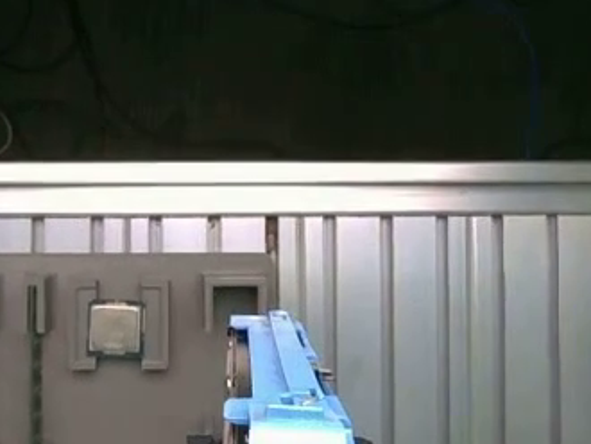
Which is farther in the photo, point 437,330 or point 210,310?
point 437,330

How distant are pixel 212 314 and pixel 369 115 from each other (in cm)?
94.4

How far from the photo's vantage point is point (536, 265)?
51.7cm

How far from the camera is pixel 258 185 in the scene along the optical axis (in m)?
0.490

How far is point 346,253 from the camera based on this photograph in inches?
19.64

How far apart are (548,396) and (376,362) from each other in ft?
0.416

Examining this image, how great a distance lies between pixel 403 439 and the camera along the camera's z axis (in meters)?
0.505

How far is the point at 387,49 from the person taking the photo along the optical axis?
1.351 meters

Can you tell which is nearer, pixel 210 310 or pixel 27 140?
pixel 210 310

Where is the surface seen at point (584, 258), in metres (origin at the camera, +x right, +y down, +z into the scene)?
(0.206, 0.026, 0.522)

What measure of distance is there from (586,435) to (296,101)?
912 millimetres

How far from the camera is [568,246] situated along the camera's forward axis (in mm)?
520

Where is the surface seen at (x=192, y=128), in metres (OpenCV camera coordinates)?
(-0.193, -0.175, 1.302)

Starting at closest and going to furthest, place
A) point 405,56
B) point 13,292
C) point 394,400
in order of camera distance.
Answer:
point 13,292, point 394,400, point 405,56

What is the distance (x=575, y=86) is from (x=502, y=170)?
3.291 ft

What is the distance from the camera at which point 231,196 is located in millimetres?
487

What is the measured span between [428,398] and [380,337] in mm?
55

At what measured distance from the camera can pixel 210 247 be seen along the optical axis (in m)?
0.487

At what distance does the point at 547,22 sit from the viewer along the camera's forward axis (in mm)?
1391

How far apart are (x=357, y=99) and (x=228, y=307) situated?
928 millimetres

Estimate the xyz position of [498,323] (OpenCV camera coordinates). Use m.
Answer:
(0.142, 0.071, 0.514)

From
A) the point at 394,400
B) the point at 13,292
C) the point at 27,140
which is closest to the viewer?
the point at 13,292

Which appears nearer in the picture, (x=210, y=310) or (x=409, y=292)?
(x=210, y=310)
